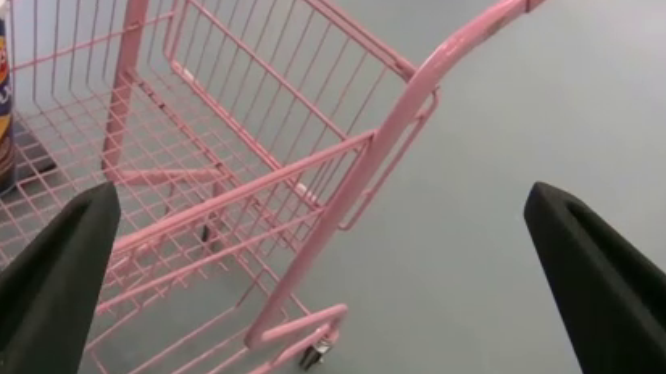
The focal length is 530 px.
Input: Who is nearer to the camera, point (536, 324) or the grey floor at (603, 121)? Reply in plain English.
Output: Comparing point (536, 324) and the grey floor at (603, 121), the smaller distance from the camera belongs to point (536, 324).
Input: Checking: how far is point (653, 97) from my camera right now? Reply in plain English.
Output: Along the camera's viewing axis, point (653, 97) is 220 cm out.
Input: At what distance from the camera does point (528, 313) appear? Reply in plain English.
Output: Point (528, 313) has a depth from the camera of 134 cm.
Input: What is the range offset of point (444, 150) behind point (421, 284)? Reply in plain English.
Output: Measured from the camera, point (444, 150) sits behind point (421, 284) by 33 cm.
Input: Depth to point (528, 365), please. Reply in plain English.
Output: The depth of point (528, 365) is 124 cm.
Input: point (134, 62) further than 29 cm from cam
Output: yes
Input: Between point (536, 324) and the grey floor at (603, 121), how far is it? Reply in plain English.
Output: The segment joining the grey floor at (603, 121) and point (536, 324) has a length of 99 cm.
